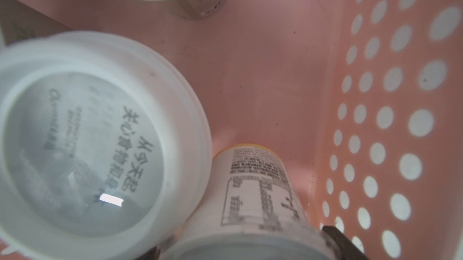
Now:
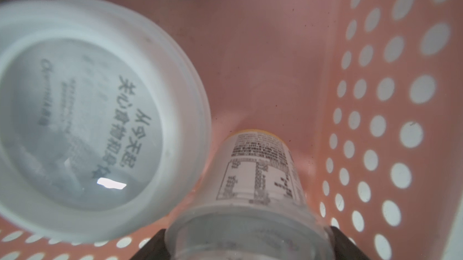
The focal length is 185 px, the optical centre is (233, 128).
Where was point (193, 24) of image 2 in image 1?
[198, 45]
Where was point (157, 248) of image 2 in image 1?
on the gripper
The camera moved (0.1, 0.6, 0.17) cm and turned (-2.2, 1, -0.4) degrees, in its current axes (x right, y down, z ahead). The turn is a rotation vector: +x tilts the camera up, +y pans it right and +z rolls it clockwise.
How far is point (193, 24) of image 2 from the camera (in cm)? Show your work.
Same point in image 1: (198, 45)
Lens distortion: small, but non-square pixels can throw off triangulation
Depth by eye ≈ 12.1 cm
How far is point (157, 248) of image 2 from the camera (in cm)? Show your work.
Same point in image 1: it moves with the camera, so can't triangulate
Depth by eye ≈ 7.7 cm
